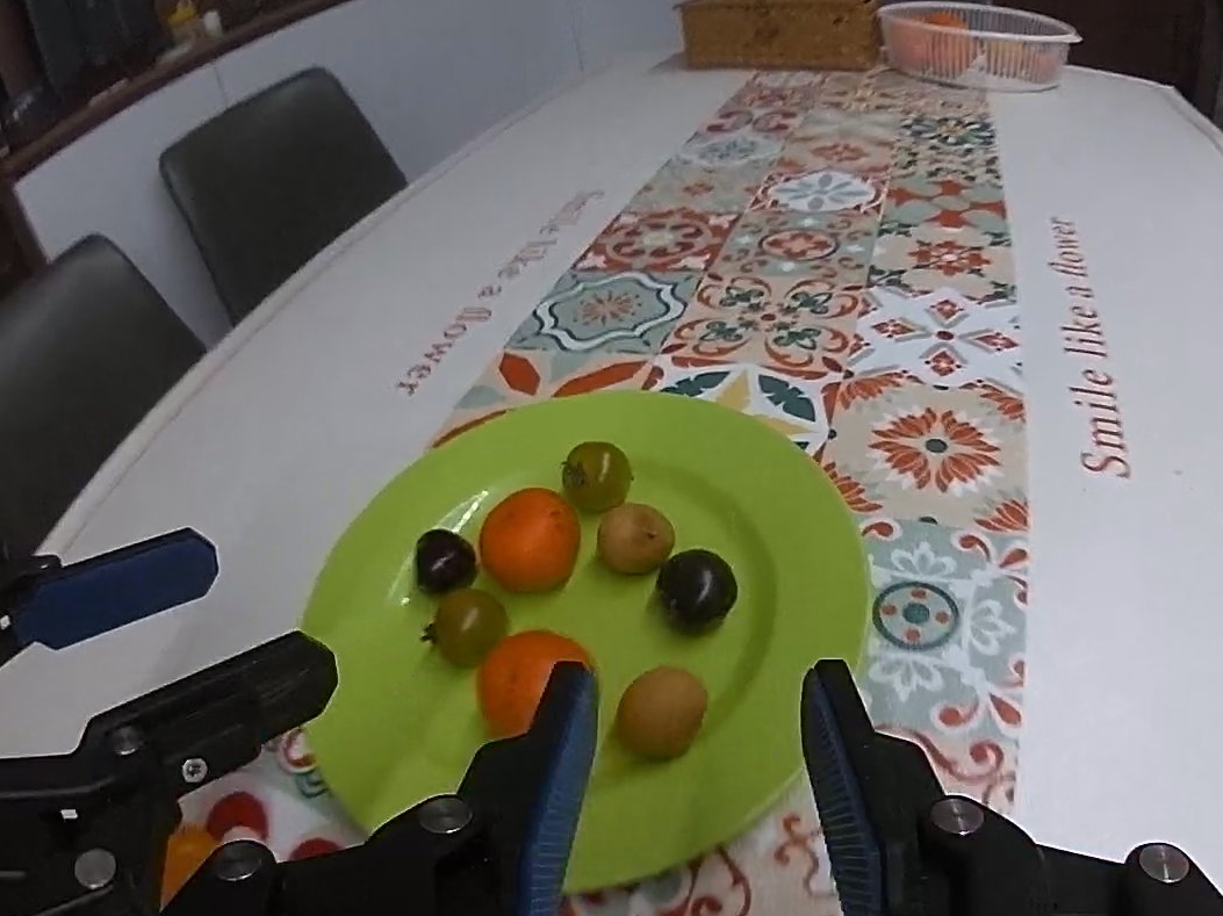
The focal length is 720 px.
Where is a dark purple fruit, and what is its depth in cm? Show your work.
Location: (698, 592)
Opposite edges: (660, 607), (732, 571)
Span in the image = √((732 - 660)² + (607 - 571)²) = 80 px
Real span ≈ 2.7 cm
Distance from the camera = focal length × real span / span in the image = 720 × 2.7 / 80 = 24.3 cm
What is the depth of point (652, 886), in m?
0.19
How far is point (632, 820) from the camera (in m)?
0.20
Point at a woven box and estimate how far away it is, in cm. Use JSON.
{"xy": [807, 27], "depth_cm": 76.7}
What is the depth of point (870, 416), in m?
0.33
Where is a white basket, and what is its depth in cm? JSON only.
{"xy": [988, 48], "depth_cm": 66.5}
